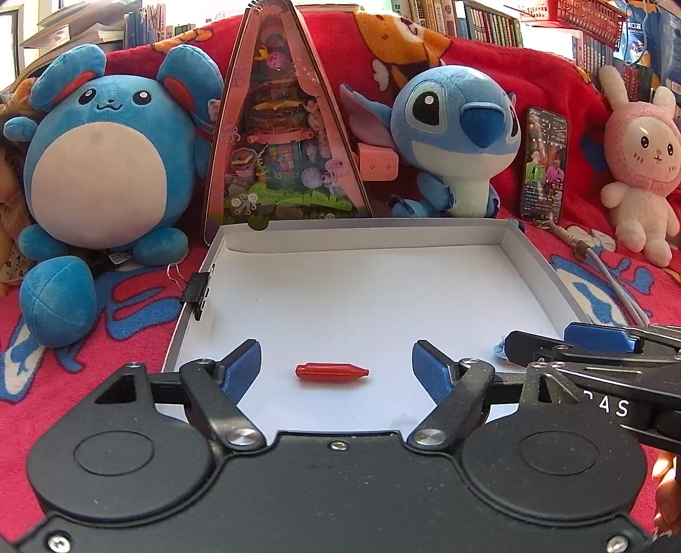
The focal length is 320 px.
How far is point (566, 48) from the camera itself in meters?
0.302

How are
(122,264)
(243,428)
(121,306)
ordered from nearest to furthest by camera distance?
(243,428), (121,306), (122,264)

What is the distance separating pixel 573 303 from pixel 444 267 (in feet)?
0.415

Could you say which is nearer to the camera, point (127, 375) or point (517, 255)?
point (127, 375)

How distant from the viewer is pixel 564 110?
0.328 meters

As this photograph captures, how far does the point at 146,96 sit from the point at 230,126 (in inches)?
3.64

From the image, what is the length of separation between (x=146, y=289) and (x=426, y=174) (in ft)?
0.975

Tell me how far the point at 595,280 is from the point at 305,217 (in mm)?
333

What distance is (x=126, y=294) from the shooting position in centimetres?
24.9

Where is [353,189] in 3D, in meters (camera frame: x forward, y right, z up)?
(0.287, 0.014, 0.072)

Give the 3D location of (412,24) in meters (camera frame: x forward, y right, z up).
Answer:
(0.295, 0.089, 0.295)

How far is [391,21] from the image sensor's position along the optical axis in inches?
11.18

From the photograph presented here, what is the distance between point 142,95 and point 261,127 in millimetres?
122

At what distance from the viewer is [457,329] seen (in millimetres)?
229

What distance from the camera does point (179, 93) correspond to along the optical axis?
0.787 ft

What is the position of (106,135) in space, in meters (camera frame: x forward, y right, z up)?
(0.198, -0.196, 0.112)

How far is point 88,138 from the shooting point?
0.189 meters

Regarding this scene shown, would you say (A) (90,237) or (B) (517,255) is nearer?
(A) (90,237)

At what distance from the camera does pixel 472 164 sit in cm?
27.3

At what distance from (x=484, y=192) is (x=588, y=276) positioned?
0.161 metres

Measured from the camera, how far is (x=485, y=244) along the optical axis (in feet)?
1.035

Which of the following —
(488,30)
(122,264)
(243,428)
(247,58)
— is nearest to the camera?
(243,428)

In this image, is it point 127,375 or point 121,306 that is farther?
point 121,306
